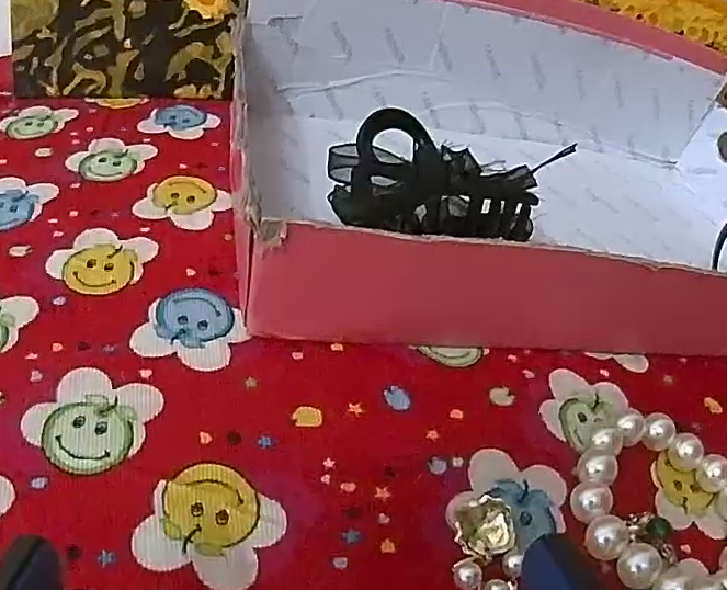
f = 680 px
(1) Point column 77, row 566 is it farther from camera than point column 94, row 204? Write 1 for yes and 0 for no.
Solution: 0
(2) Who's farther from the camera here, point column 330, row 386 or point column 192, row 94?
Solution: point column 192, row 94
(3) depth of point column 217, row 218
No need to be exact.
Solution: 261mm
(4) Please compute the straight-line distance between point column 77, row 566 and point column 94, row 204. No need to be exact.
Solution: 156mm
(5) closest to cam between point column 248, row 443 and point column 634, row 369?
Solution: point column 248, row 443
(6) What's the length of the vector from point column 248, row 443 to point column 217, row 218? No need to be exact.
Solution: 108mm
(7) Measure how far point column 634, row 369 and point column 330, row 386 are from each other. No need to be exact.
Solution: 121mm
